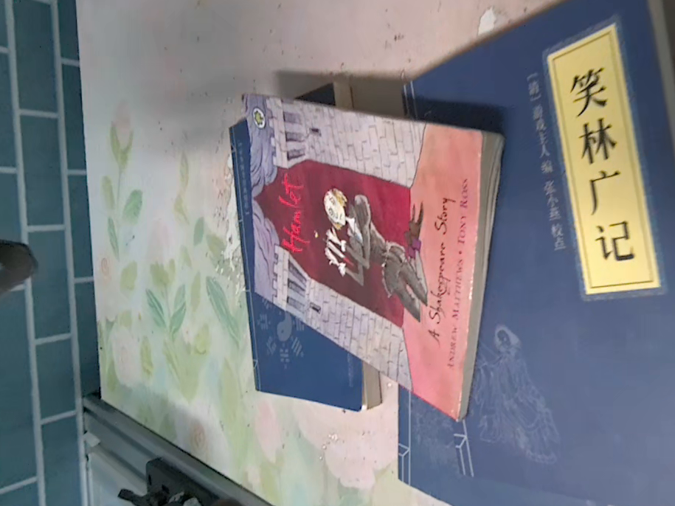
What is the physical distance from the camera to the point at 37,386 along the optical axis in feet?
2.334

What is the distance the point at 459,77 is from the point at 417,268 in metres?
0.089

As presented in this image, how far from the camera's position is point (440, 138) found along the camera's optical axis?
0.730ft

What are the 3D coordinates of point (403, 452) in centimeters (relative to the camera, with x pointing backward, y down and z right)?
(-29.4, 10.8, 4.1)

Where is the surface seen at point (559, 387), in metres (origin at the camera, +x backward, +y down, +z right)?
(-0.201, 0.055, 0.096)

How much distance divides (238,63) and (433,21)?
19.3 centimetres

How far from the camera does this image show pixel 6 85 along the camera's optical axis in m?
0.674

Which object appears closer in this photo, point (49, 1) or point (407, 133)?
point (407, 133)

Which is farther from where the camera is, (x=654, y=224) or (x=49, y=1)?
(x=49, y=1)

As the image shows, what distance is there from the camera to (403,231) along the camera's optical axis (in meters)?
0.255

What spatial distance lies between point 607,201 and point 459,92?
0.090m

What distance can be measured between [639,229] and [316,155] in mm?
192

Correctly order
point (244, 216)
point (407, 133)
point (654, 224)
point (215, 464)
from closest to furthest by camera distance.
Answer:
point (654, 224), point (407, 133), point (244, 216), point (215, 464)

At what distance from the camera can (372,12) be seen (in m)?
0.295

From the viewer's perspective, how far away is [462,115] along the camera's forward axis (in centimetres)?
22.9

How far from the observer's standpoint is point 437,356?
24.7 centimetres

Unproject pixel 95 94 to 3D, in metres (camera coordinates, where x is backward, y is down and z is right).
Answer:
(-0.635, -0.163, -0.250)

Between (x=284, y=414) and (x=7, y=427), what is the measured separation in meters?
0.442

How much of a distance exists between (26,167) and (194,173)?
0.309 metres

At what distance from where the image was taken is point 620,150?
165 mm

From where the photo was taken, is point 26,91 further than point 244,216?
Yes

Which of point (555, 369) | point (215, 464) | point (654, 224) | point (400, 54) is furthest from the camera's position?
point (215, 464)

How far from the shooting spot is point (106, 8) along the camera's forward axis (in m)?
0.592
